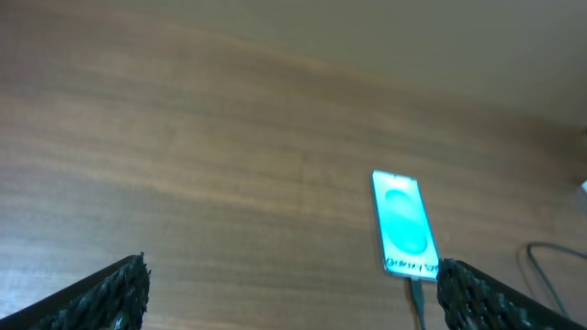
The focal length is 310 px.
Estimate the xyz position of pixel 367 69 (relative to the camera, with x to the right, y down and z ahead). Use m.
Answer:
(0.154, -0.199, 0.643)

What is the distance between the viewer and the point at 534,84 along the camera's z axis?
2.150ft

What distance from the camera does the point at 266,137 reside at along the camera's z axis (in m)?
0.430

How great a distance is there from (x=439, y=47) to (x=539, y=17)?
0.569ft

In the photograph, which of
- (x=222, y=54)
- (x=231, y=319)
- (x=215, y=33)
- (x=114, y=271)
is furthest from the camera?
(x=215, y=33)

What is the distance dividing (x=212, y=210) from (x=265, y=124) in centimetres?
16.6

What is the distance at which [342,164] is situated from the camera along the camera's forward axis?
43.1cm

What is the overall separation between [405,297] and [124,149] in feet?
1.136

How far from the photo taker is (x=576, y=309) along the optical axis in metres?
0.360

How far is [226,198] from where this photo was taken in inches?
13.60

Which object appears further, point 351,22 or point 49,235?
point 351,22

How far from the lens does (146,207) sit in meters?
0.313

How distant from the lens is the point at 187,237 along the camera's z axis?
0.303 meters

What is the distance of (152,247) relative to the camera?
288 mm

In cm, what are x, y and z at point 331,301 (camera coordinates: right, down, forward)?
(3.7, 13.0, 29.4)

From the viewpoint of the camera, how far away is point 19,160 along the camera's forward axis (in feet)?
1.030

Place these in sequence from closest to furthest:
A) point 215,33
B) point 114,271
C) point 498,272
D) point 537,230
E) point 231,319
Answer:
point 114,271, point 231,319, point 498,272, point 537,230, point 215,33

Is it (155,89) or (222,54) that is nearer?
(155,89)

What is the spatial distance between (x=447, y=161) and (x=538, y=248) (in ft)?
0.558

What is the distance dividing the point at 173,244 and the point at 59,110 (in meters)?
0.229

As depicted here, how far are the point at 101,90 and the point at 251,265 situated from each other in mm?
310

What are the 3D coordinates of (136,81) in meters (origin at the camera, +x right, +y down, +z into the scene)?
(-0.223, -0.120, 0.445)

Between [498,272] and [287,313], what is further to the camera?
[498,272]
